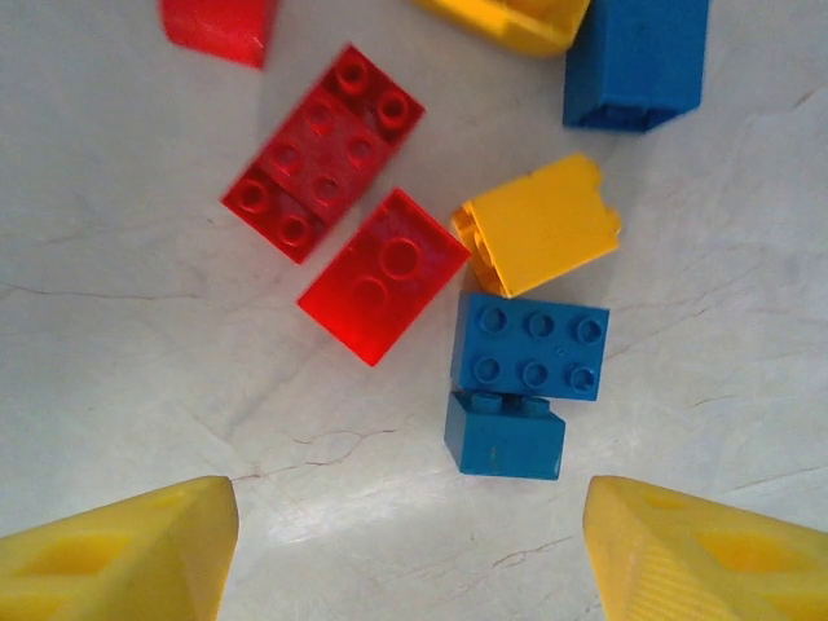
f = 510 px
[request] Which way — right or left — should the gripper move to back off from the yellow brick near [538, 221]? Return JSON.
[reply] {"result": "left"}
[request] Straight-line distance from the fingertips of the gripper to the small blue brick near [505, 436]: greater than 47 millimeters? Return JSON.
[reply] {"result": true}
[request] Does the yellow brick near [538, 221] need to move down or up in the image so that it reaches the small blue brick near [505, 436]? Return JSON.
[reply] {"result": "down"}
[request] If only the gripper can move, must it move right to line up with the blue flat brick near [532, 346]? Return JSON.
[reply] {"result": true}
[request] To be placed on the yellow brick near [538, 221], does the blue flat brick near [532, 346] have to go down or up in the frame? Return JSON.
[reply] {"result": "up"}
